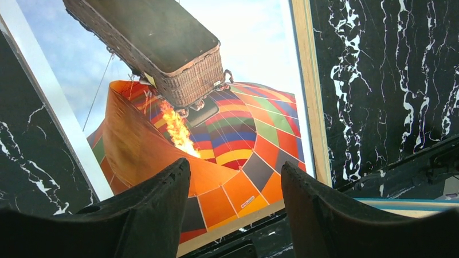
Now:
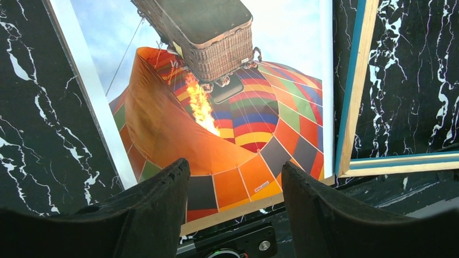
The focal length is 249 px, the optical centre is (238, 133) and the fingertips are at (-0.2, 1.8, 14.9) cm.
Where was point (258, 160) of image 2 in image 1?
[241, 176]
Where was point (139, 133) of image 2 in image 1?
[120, 164]
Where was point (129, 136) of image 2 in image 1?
[110, 167]
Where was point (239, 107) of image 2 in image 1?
[217, 128]
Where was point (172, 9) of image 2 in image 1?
[140, 42]
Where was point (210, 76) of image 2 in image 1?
[185, 101]
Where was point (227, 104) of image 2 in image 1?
[204, 126]
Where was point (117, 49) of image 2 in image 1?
[89, 86]
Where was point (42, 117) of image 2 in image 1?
[4, 153]
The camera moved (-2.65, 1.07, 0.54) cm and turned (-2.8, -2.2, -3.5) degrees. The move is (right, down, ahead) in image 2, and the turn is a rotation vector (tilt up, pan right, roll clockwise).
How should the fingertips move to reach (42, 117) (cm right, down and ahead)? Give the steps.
Match in image 1: (4, 153)
Lens distortion: small
With the camera's turn undone = (4, 153) rotated by (2.8, 2.2, 3.5) degrees = (21, 127)
Disparity in x = 21 - 42 = -21 px
Pixels from centre = 21 - 238 = -217 px
Depth = (focal length * move right - pixels from centre * move ahead) / disparity = (249 * (-2.65) - (-217) * 0.54) / (-21) = (-659.85 - (-117.18)) / (-21) = -542.67 / (-21) = 25.8 cm
Right of the camera ~ -20.7 cm
Down from the camera ~ -1.6 cm
From the fingertips = (right, down, depth) - fingertips = (-20.7, -1.6, 25.8) - (-0.2, 1.8, 14.9) = (-20.5, -3.4, 10.9) cm
Between the fingers? no
